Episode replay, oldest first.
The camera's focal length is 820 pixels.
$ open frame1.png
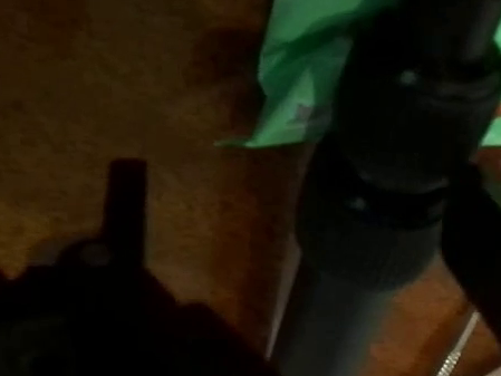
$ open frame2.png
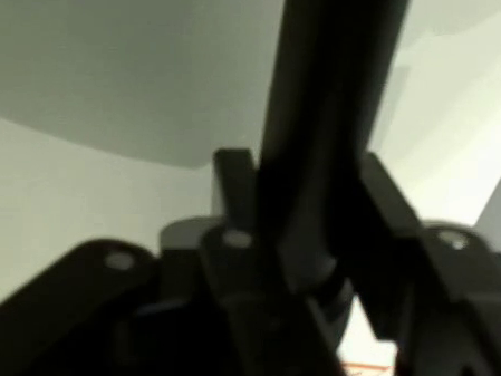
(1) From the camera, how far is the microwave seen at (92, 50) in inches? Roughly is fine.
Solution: 6 inches.
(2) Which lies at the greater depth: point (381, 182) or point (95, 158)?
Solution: Point (95, 158).
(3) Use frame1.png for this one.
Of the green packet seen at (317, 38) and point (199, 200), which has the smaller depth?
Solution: The green packet seen at (317, 38).
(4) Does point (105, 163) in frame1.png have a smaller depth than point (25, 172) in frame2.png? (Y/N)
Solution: N.
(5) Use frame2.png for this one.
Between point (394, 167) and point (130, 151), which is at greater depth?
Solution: Point (394, 167).
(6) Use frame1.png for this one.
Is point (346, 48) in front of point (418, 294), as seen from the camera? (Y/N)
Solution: Y.
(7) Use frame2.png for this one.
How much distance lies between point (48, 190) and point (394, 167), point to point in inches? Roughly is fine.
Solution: 4 inches.
